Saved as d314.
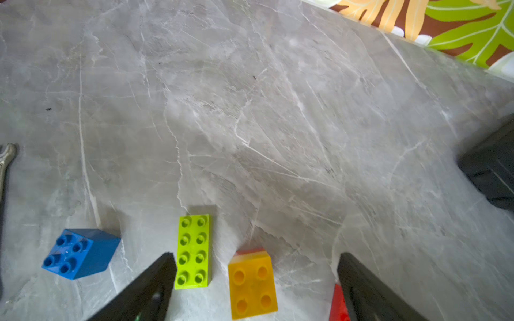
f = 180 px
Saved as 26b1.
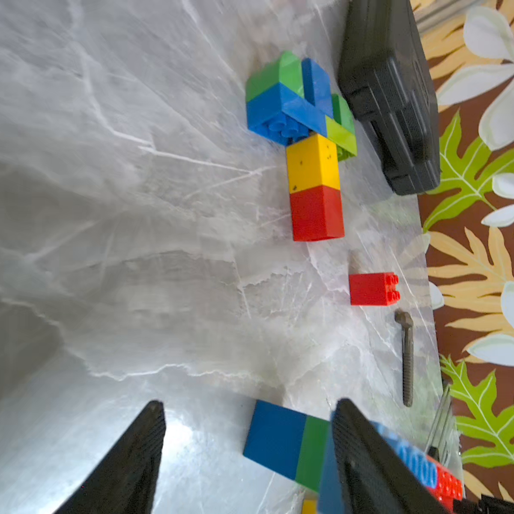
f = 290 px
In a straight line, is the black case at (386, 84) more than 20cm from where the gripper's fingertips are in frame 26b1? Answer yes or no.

Yes.

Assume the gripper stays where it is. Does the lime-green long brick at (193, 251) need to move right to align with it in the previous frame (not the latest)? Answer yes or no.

Yes.

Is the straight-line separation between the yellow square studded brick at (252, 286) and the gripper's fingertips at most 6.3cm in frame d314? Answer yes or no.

Yes.

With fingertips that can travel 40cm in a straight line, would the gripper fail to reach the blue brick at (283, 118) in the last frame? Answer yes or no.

No.

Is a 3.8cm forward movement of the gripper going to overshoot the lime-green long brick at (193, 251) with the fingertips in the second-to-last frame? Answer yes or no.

No.

